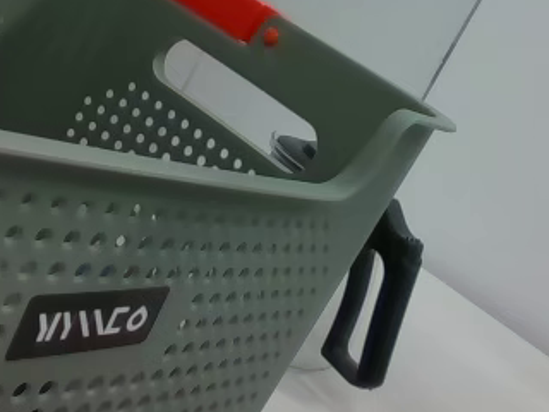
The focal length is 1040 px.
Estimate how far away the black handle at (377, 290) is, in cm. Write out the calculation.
True span: about 9.8 cm
Opposite edges: (348, 380), (403, 215)
Span in the image = sqrt((403 - 348)^2 + (380 - 215)^2) = 174 px
Depth = focal length * true span / span in the image = 1040 * 9.8 / 174 = 58.6 cm
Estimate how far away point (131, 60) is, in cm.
54.6
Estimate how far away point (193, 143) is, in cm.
52.2
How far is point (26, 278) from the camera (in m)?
0.278
